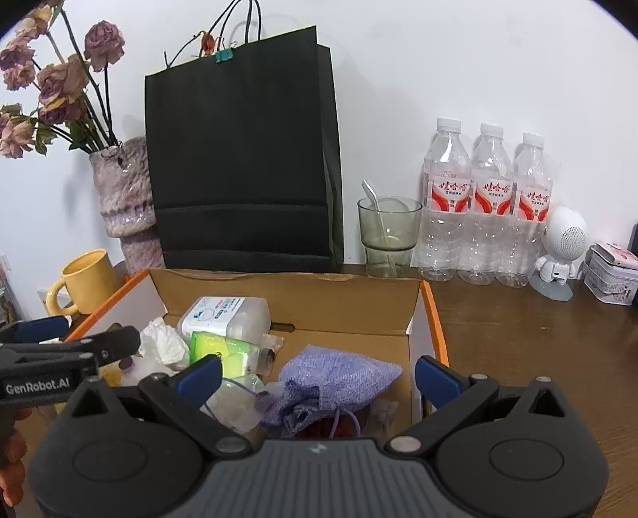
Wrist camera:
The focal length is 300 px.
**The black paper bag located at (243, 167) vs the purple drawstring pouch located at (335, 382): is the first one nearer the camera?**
no

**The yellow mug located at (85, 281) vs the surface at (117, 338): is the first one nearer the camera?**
no

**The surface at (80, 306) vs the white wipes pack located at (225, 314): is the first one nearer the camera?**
no

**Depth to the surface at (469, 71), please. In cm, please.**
It's about 28.2 centimeters away.

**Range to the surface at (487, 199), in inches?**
I'd say 12.8 inches.

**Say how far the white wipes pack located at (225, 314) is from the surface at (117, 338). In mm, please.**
Looks like 142 millimeters.

